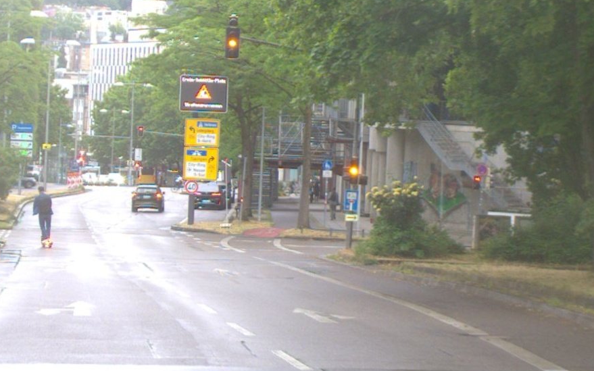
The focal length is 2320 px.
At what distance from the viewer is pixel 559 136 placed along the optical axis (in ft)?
168

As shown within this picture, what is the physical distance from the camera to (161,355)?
78.2 ft

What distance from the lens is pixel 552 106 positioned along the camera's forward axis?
45.7 m

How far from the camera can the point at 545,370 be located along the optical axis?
74.8 ft

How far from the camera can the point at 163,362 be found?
2271 cm

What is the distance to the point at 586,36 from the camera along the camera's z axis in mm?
39739
